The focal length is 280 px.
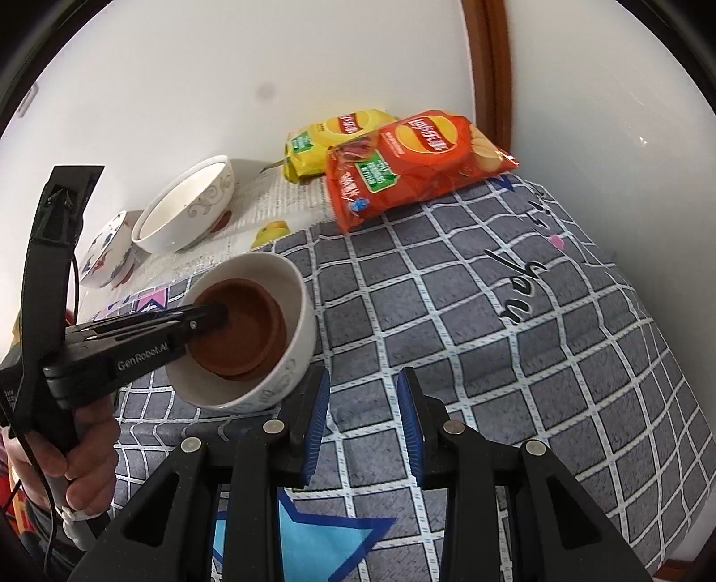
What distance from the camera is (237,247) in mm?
297

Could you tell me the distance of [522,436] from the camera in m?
0.14

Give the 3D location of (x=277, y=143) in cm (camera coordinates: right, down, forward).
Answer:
(-15.0, -28.0, 40.4)

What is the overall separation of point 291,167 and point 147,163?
324 millimetres

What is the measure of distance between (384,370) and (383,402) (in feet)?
0.07

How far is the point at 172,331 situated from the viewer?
0.11 metres

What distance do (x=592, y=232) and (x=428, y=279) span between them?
0.983ft

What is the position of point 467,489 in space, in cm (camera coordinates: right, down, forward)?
(2.5, 4.4, 5.2)

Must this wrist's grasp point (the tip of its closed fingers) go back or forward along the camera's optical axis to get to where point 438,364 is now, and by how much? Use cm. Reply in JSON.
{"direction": "forward", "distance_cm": 3.3}

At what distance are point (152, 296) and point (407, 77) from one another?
52.4 cm

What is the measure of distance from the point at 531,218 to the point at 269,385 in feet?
0.91

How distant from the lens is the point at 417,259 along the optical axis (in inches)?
9.00

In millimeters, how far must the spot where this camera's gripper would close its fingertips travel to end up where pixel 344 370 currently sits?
61

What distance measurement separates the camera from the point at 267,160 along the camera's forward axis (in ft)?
1.39

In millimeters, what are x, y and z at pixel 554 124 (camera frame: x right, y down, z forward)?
(281, -267, 268)

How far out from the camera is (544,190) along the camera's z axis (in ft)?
0.97

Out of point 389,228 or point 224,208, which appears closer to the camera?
point 389,228

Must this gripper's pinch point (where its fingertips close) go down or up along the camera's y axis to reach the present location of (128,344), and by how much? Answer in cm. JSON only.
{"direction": "up", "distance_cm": 2.0}

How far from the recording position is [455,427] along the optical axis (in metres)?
0.08

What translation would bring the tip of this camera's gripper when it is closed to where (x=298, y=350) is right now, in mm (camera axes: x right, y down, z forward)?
(-39, -10, 25)

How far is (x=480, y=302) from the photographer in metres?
0.18

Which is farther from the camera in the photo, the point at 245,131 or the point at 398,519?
the point at 245,131

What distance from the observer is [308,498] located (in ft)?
0.48

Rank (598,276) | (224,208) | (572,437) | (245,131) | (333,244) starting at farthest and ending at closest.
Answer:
(245,131) → (224,208) → (333,244) → (598,276) → (572,437)

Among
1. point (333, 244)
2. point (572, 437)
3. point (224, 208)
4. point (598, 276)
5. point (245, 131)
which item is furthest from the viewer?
point (245, 131)

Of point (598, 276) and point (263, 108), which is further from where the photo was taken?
point (263, 108)

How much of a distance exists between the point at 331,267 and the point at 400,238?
2.79 inches
